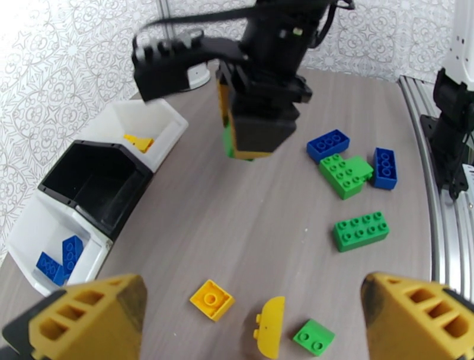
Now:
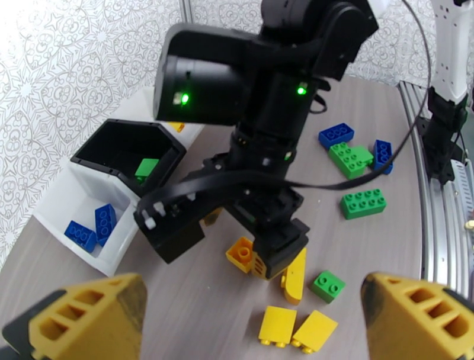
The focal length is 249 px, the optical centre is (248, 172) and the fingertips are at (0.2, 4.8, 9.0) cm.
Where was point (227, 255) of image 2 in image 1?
[193, 301]
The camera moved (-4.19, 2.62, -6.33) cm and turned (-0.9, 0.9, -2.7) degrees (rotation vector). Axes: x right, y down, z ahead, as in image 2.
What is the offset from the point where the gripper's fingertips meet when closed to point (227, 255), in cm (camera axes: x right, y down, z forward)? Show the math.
Same point in image 1: (193, 301)
Lens distortion: too large to triangulate
Estimated depth ≈ 28.5 cm
Right of the camera ≈ -2.5 cm
Down from the camera ≈ 10.0 cm
Offset = (right, down, depth) − fingertips = (-2.5, 10.0, 28.5) − (0.2, 4.8, 9.0) = (-2.7, 5.2, 19.5) cm
Between the fingers? no
